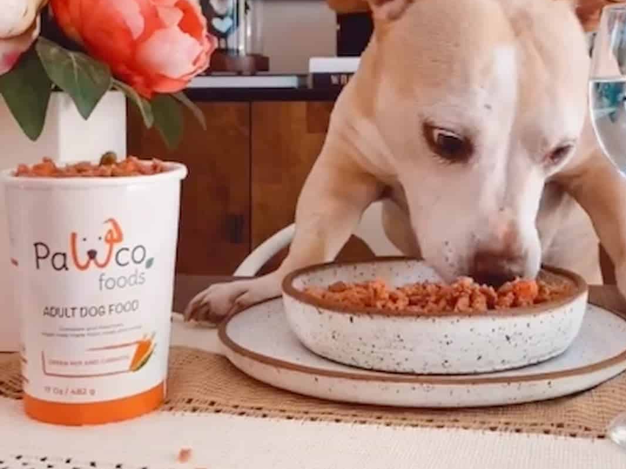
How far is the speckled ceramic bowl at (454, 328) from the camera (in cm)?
52.0
